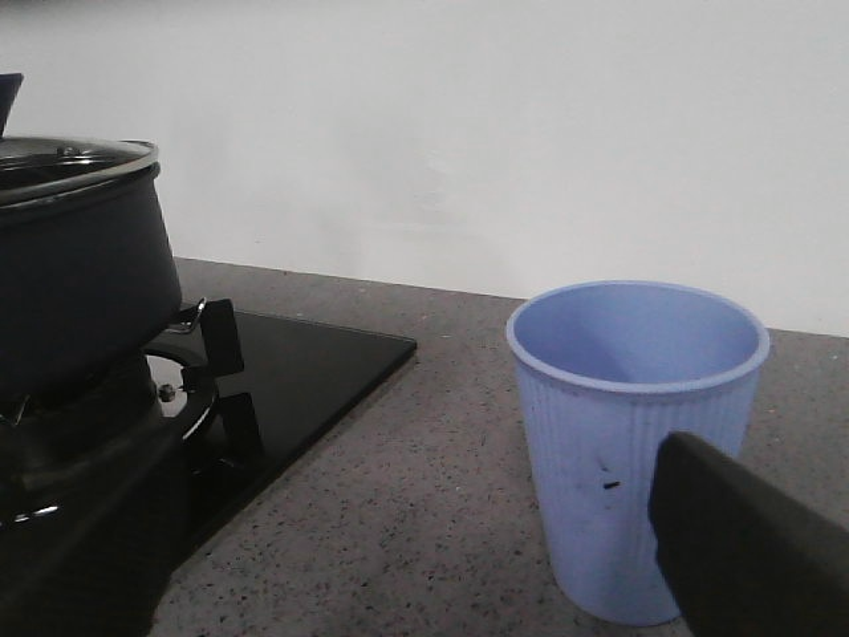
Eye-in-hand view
**How far is it, along the gripper's heading, from the fingertips to the lid knob near (9, 80)?
A. 24.5 cm
B. 34.8 cm
C. 17.3 cm
D. 12.2 cm**
A.

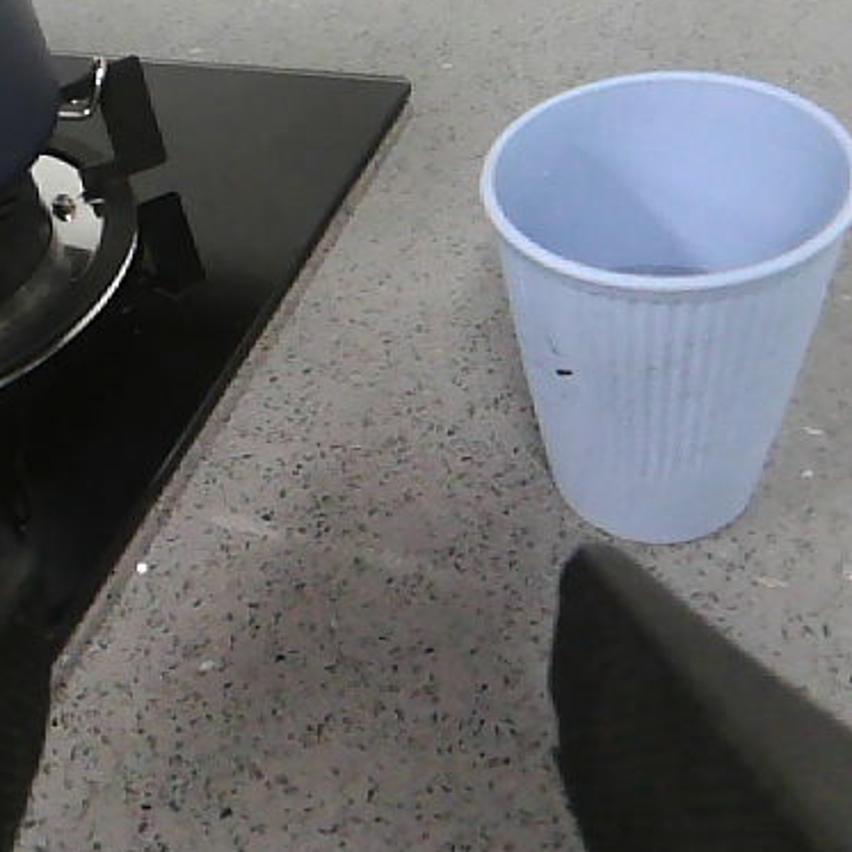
**How far is it, along the gripper's heading, from the fingertips to the cup near (674, 209)?
A. 88.8 cm
B. 8.8 cm
C. 19.1 cm
D. 41.1 cm**
C.

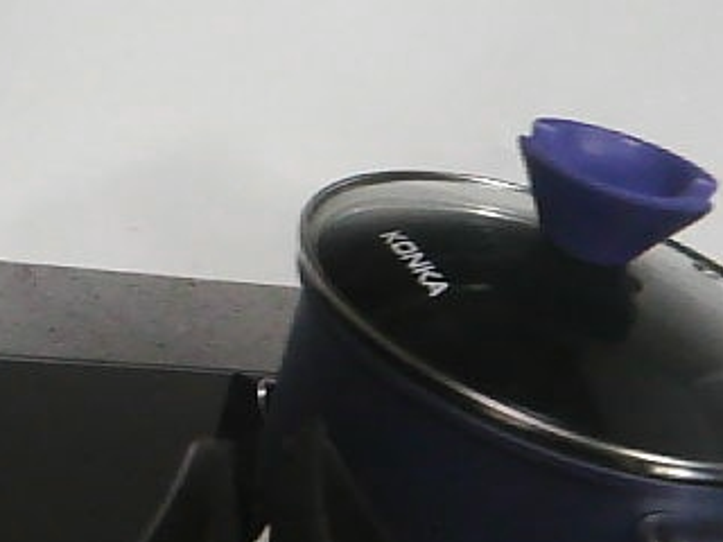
**How far is it, along the gripper's heading, from the fingertips to the lid knob near (613, 193)?
A. 38.9 cm
B. 17.7 cm**
B.

